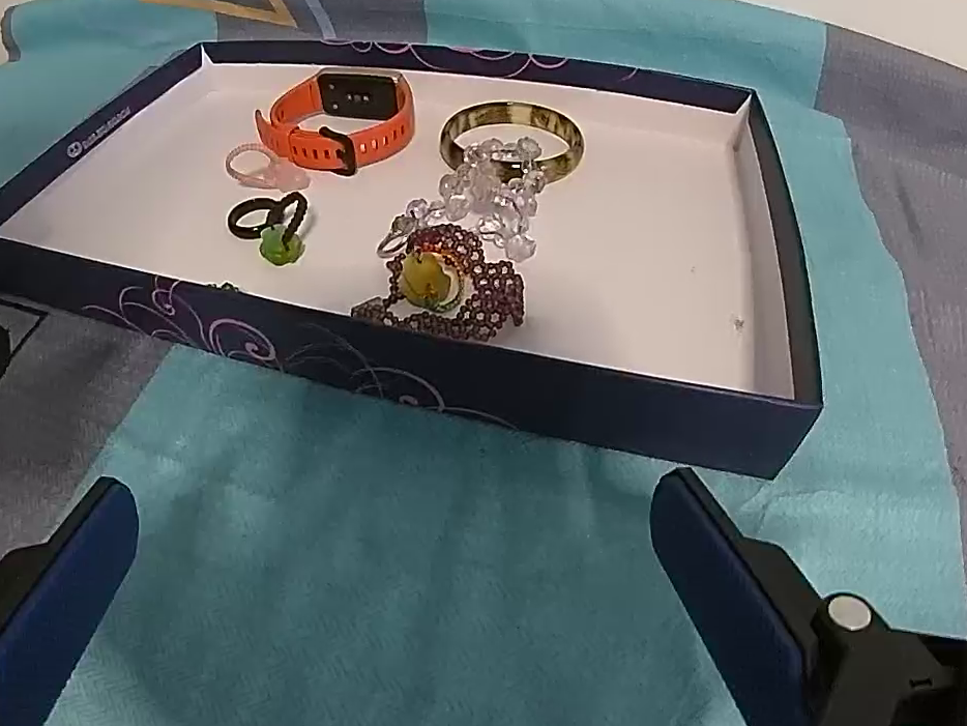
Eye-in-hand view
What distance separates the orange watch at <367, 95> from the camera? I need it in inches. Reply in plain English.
The camera is separated from the orange watch at <367, 95> by 11.4 in.
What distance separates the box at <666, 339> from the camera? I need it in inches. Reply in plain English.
The camera is separated from the box at <666, 339> by 7.2 in.
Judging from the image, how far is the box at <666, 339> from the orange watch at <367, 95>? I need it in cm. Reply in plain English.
The direct distance between the box at <666, 339> and the orange watch at <367, 95> works out to 18.0 cm.
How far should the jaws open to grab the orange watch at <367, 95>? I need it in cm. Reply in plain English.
From the image, the width of the orange watch at <367, 95> is estimated at 7.1 cm.
